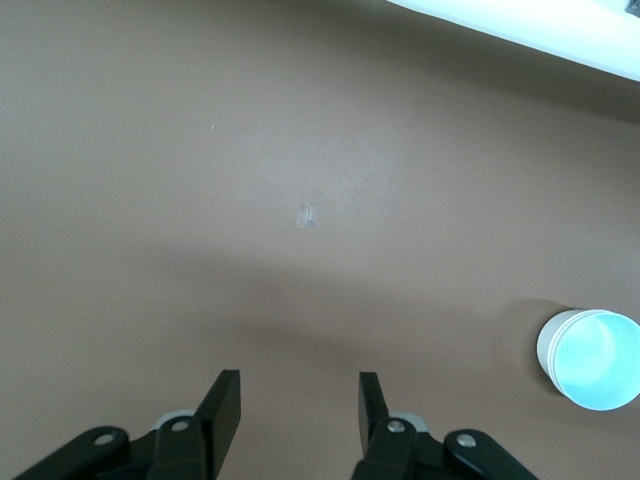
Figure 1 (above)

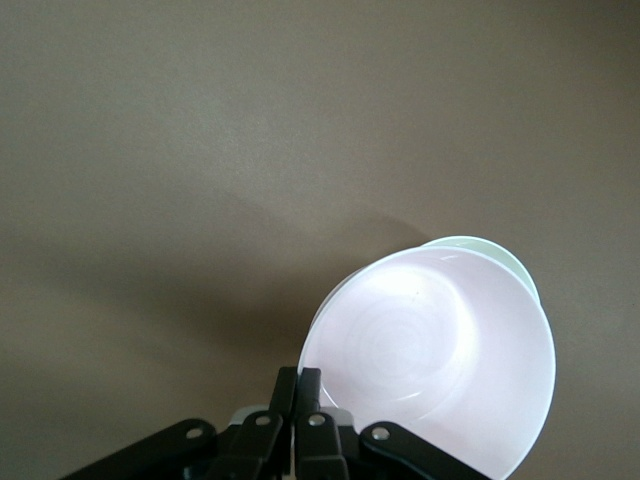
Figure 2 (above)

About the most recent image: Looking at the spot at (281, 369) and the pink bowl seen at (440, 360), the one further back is the pink bowl seen at (440, 360).
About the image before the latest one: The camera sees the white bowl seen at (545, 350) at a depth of 0.487 metres.
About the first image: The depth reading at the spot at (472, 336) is 0.509 metres.
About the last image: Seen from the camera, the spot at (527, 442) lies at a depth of 0.169 metres.
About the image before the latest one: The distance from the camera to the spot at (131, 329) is 0.494 metres.
